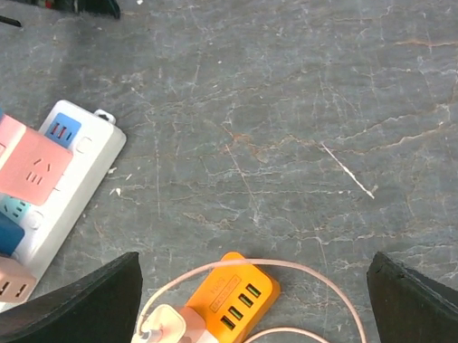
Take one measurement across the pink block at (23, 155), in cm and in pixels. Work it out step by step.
Physical size ≈ 5.8 cm
Edge pixels: (1, 192), (37, 132)
Apparent size = sqrt((37 - 1)^2 + (192 - 132)^2) = 70 px
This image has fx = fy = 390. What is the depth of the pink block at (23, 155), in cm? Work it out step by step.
Depth = focal length * physical size / apparent size = 390 * 5.8 / 70 = 32.3 cm
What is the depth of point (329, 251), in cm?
32.6
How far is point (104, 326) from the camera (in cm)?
11.2
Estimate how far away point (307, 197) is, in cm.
34.2
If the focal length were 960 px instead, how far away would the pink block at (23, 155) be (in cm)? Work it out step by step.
Depth = focal length * physical size / apparent size = 960 * 5.8 / 70 = 79.5 cm
